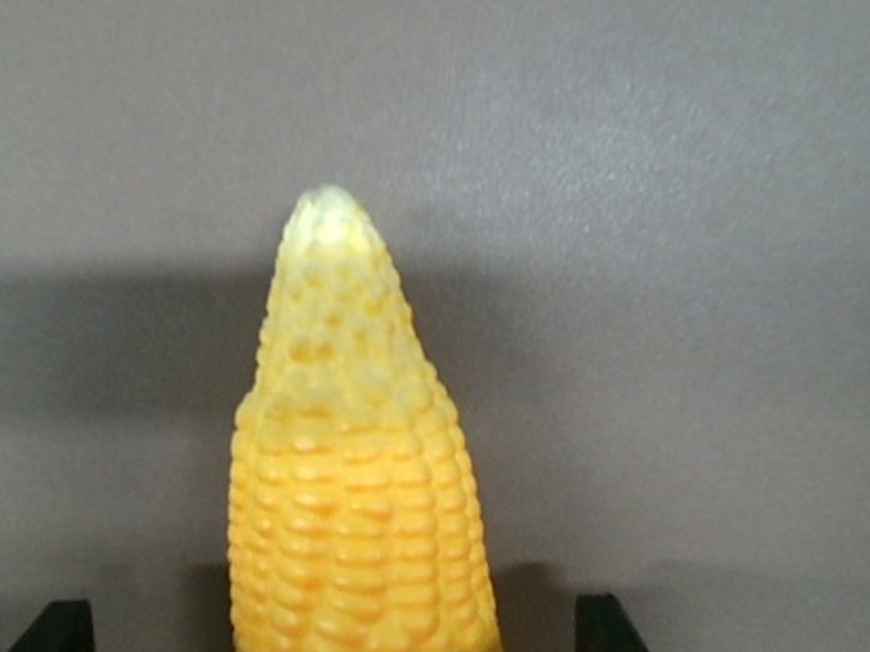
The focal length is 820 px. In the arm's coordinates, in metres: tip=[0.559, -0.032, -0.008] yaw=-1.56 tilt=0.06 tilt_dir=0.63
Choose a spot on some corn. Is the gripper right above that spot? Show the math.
Corn: at (360, 539)
Going straight down, the gripper lands at: (337, 610)
Offset right in the image: about 0.007 m
Offset up in the image: about 0.028 m
Image right, in the arm's axes = (cos(yaw), sin(yaw)) = (cos(-1.56), sin(-1.56)) = (0.011, -1.000)
Image up, in the arm's axes = (-sin(yaw), cos(yaw)) = (1.000, 0.011)
Move = offset right * image right + offset up * image up = 0.007 * (0.011, -1.000) + 0.028 * (1.000, 0.011) = (0.028, -0.007) m
New position = tip + move = (0.559, -0.032) + (0.028, -0.007) = (0.587, -0.039) m
Length of the move = sqrt(0.028^2 + (-0.007)^2) = 0.029 m
Lined up (within 0.02 m)? 0.029 >= 0.02, so no
